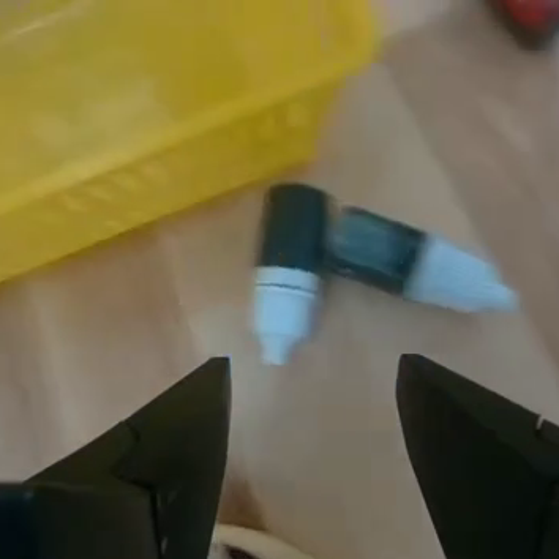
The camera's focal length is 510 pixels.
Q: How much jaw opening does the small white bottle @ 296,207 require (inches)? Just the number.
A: 0.7
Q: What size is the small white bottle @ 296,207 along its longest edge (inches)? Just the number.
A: 2.0
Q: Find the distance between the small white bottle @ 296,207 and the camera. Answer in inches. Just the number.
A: 5.5
